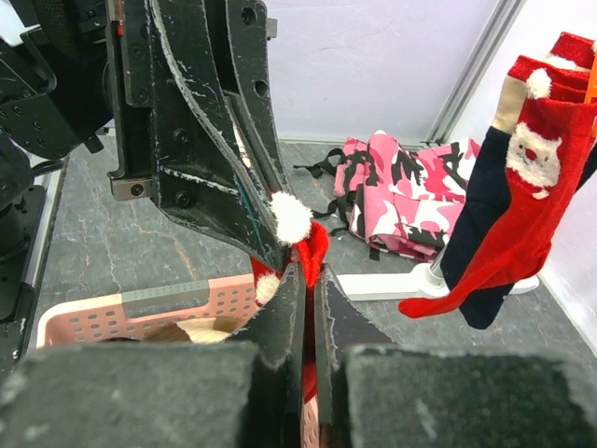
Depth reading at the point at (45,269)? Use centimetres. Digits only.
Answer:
47.6
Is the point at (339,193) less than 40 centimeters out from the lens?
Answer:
No.
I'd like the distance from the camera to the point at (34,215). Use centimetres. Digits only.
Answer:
50.7
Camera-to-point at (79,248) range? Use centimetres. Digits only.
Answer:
50.1
